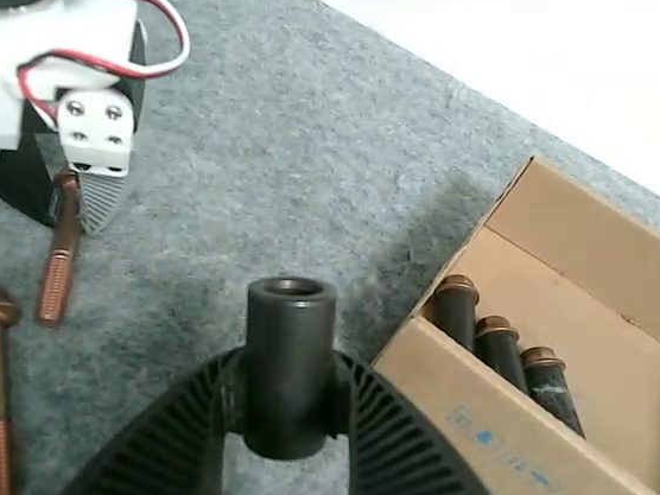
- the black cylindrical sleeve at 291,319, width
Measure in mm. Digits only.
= 20
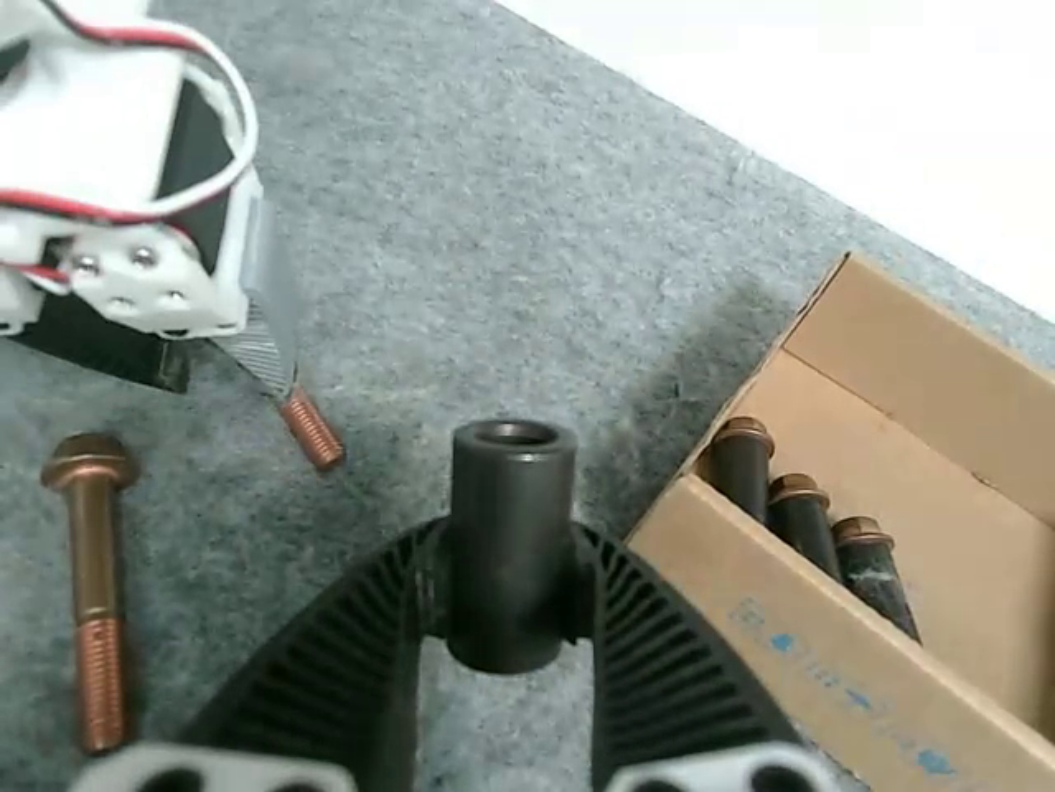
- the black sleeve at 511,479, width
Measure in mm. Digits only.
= 20
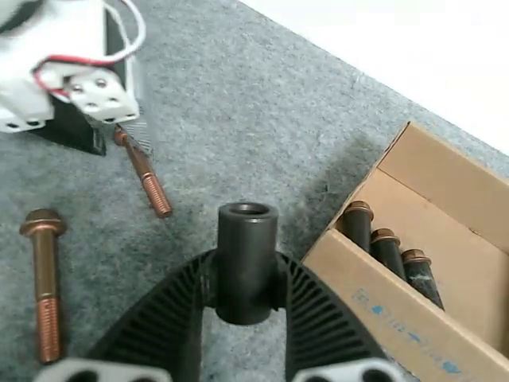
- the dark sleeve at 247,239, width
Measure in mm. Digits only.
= 20
